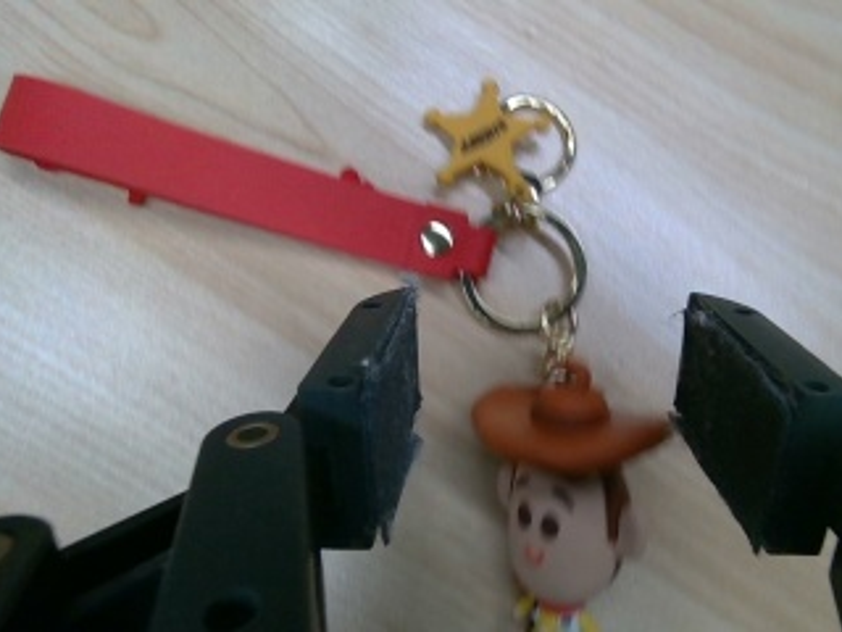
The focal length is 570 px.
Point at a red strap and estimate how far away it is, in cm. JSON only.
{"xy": [235, 185], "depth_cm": 12.8}
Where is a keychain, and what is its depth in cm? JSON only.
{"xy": [543, 435], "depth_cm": 12.0}
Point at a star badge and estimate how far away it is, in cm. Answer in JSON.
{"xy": [482, 132], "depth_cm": 14.0}
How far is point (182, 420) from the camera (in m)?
0.126
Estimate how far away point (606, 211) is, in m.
0.145
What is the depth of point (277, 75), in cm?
13.8
